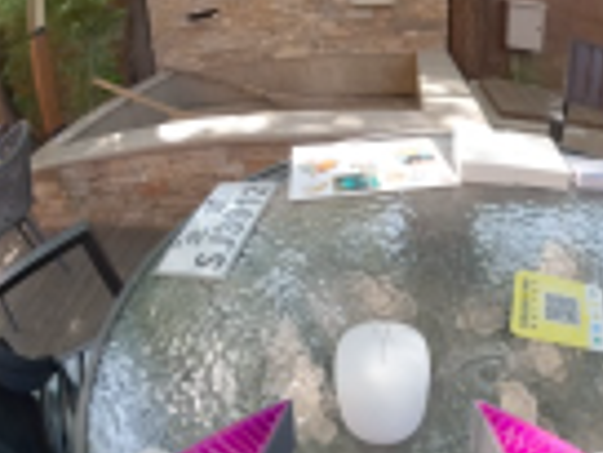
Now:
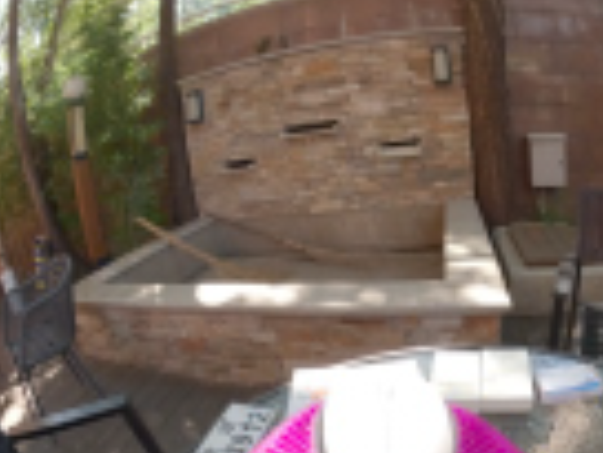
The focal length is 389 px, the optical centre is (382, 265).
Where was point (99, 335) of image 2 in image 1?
[56, 201]
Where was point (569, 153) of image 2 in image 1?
[548, 22]
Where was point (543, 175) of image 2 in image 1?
[519, 37]
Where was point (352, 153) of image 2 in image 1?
[321, 0]
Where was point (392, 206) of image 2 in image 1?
[360, 53]
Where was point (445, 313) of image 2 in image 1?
hidden
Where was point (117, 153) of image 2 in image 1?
[76, 21]
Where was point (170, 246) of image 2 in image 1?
[128, 102]
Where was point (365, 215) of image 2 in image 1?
[331, 61]
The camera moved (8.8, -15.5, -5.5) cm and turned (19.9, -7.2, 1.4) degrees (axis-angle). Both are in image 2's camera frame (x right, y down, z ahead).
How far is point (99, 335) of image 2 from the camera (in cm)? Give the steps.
In image 1: (56, 201)
Lens distortion: too large to triangulate
Depth ≈ 194.4 cm
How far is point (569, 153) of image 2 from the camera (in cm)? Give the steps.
In image 1: (548, 22)
Lens distortion: too large to triangulate
Depth ≈ 306.7 cm
